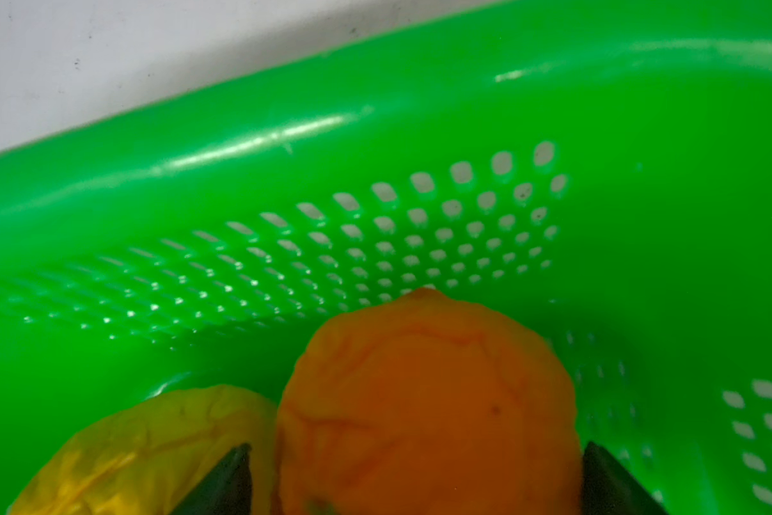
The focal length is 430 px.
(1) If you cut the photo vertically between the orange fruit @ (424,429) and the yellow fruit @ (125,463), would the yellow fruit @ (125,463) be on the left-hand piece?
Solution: yes
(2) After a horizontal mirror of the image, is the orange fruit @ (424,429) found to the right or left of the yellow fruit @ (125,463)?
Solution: left
